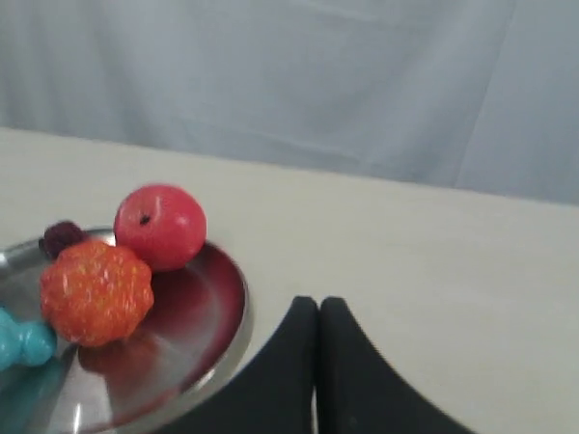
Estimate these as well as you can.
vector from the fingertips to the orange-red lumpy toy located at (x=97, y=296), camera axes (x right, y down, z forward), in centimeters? [-16.4, 3.3, 25.1]
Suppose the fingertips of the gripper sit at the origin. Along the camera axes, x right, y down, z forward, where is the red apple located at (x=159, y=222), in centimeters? [-13.9, -2.3, 32.4]
